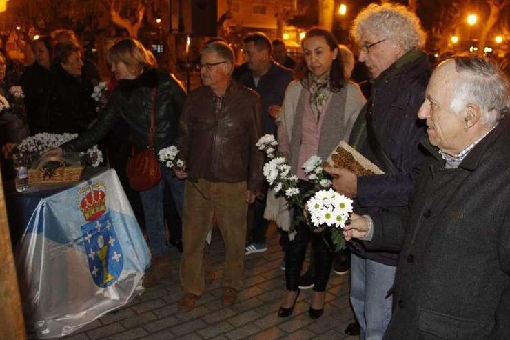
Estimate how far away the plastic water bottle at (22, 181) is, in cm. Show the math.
Edges: (21, 166), (22, 192)
Actual span ≈ 20.7 cm
Span in pixels = √((22 − 21)² + (192 − 166)²) = 26 px
Focal length ≈ 490 px
Depth = focal length × actual span ÷ span in pixels = 490 × 20.7 ÷ 26 = 390.1 cm
